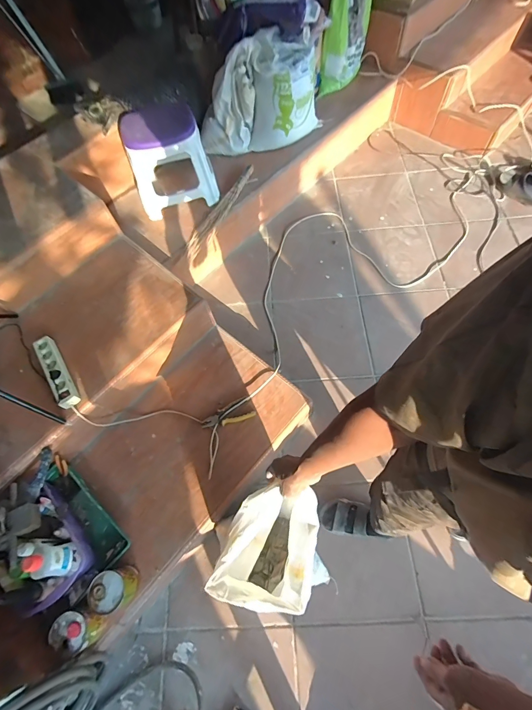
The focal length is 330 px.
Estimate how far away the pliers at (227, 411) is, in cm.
118.4
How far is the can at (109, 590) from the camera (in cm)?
94.4
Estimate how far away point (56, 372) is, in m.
1.060
